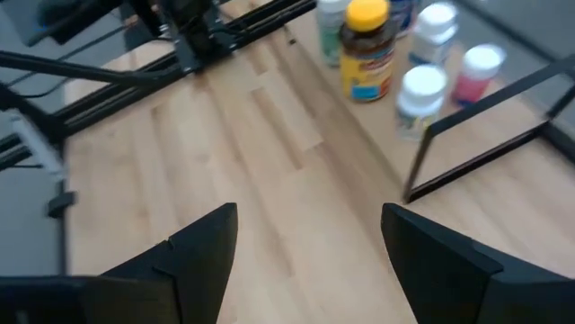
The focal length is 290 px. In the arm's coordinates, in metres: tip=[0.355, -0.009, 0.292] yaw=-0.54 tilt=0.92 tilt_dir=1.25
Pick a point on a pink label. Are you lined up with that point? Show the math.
Pink label: pixel (470, 88)
Spot straight below the gripper: (359, 298)
Error right in the image ≈ 0.170 m
Error up in the image ≈ 0.228 m
Image right, in the arm's axes = (cos(yaw), sin(yaw)) = (cos(-0.54), sin(-0.54)) = (0.858, -0.514)
Image up, in the arm's axes = (-sin(yaw), cos(yaw)) = (0.514, 0.858)
Move = error right × image right + error up × image up = 0.170 × (0.858, -0.514) + 0.228 × (0.514, 0.858) = (0.263, 0.108) m
New position = tip + move = (0.355, -0.009) + (0.263, 0.108) = (0.618, 0.099) m
Length of the move = √(0.263² + 0.108²) = 0.284 m
Lined up (within 0.02 m)? 0.284 ≥ 0.02, so no
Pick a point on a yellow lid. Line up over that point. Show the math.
Yellow lid: pixel (362, 13)
Spot straight below the gripper: (359, 298)
Error right in the image ≈ 0.049 m
Error up in the image ≈ 0.282 m
Image right, in the arm's axes = (cos(yaw), sin(yaw)) = (cos(-0.54), sin(-0.54)) = (0.858, -0.514)
Image up, in the arm's axes = (-sin(yaw), cos(yaw)) = (0.514, 0.858)
Move = error right × image right + error up × image up = 0.049 × (0.858, -0.514) + 0.282 × (0.514, 0.858) = (0.187, 0.217) m
New position = tip + move = (0.355, -0.009) + (0.187, 0.217) = (0.542, 0.208) m
Length of the move = √(0.187² + 0.217²) = 0.286 m
Lined up before moving (within 0.02 m)? 0.286 ≥ 0.02, so no
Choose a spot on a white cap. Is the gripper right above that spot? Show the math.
White cap: pixel (483, 58)
Spot straight below the gripper: (359, 298)
Error right in the image ≈ 0.180 m
Error up in the image ≈ 0.241 m
Image right, in the arm's axes = (cos(yaw), sin(yaw)) = (cos(-0.54), sin(-0.54)) = (0.858, -0.514)
Image up, in the arm's axes = (-sin(yaw), cos(yaw)) = (0.514, 0.858)
Move = error right × image right + error up × image up = 0.180 × (0.858, -0.514) + 0.241 × (0.514, 0.858) = (0.278, 0.114) m
New position = tip + move = (0.355, -0.009) + (0.278, 0.114) = (0.633, 0.105) m
Length of the move = √(0.278² + 0.114²) = 0.300 m
Lined up (within 0.02 m)? 0.300 ≥ 0.02, so no
